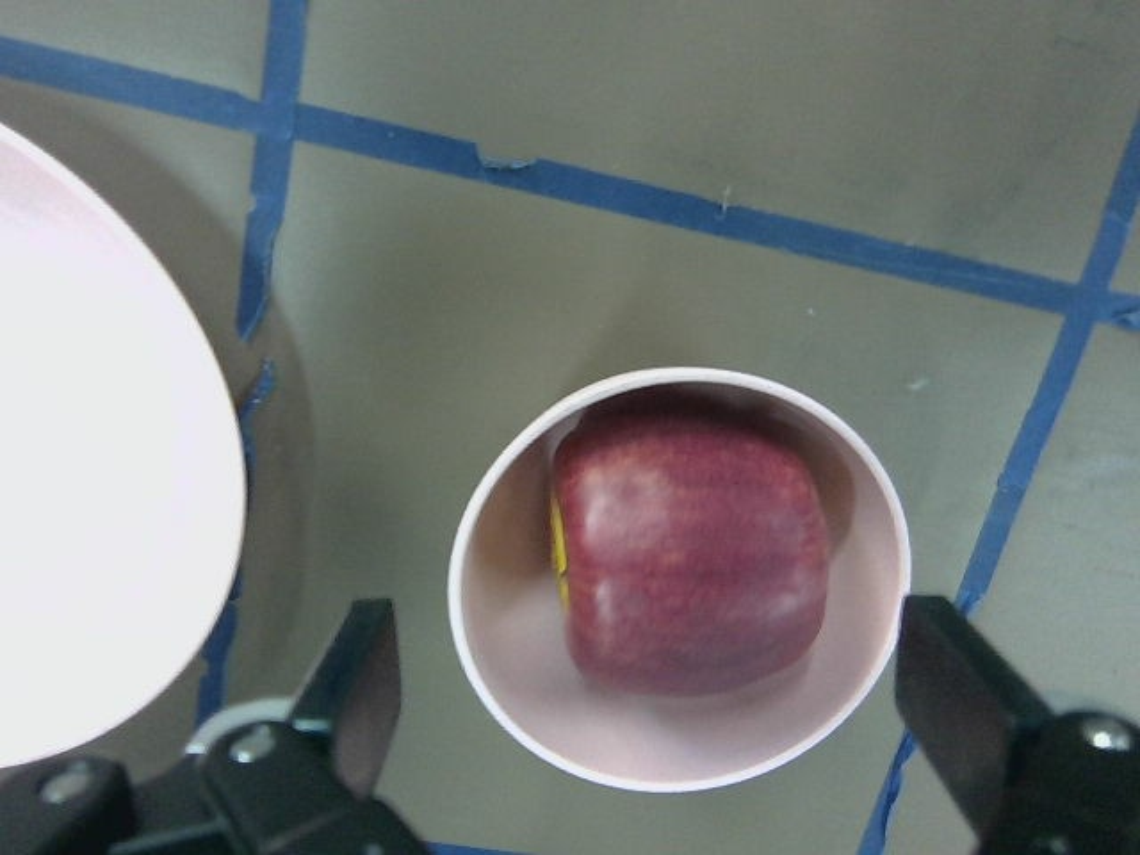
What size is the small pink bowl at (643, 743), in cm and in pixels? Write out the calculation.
True size ~ 11.8 cm
Edges: (449, 579), (909, 579)
Size in pixels = 909 - 449 = 460 px
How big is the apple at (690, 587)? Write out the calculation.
True size ~ 7.7 cm
Edges: (690, 394), (690, 693)
Size in pixels = 693 - 394 = 299 px
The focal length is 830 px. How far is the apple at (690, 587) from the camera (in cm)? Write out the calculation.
Distance from the camera = focal length * true size / size in pixels = 830 * 7.7 / 299 = 21.4 cm
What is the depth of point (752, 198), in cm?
23.8
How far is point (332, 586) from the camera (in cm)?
26.4
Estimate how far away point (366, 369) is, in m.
0.245
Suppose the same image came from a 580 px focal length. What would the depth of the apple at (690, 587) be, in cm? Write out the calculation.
Distance from the camera = focal length * true size / size in pixels = 580 * 7.7 / 299 = 14.9 cm
